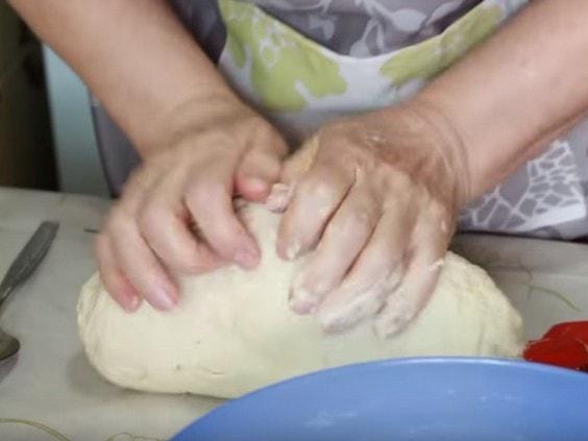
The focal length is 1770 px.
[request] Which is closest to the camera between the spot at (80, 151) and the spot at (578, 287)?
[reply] Going with the spot at (578, 287).
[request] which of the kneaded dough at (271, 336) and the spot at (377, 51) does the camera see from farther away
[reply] The spot at (377, 51), it's more distant.
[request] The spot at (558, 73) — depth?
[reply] It's about 136 cm away.
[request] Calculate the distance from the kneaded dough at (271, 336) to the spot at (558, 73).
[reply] Somewhere around 30 cm.
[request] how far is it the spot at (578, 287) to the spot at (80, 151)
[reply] It's about 59 cm.
